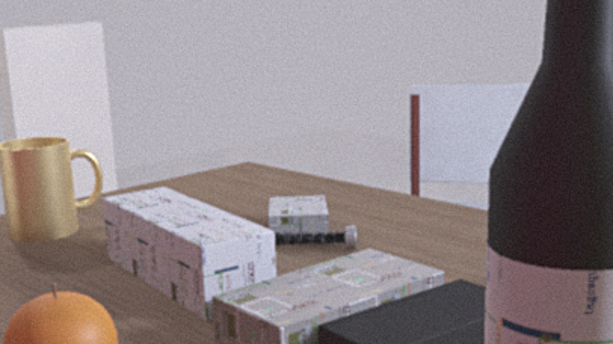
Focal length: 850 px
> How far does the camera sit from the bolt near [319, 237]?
Around 89.7 cm.
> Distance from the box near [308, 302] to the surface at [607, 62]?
Around 33.4 cm.
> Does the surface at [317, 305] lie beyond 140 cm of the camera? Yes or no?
No.
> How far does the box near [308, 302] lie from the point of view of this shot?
Around 65.0 cm.
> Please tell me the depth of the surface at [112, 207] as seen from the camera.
Around 85.9 cm.
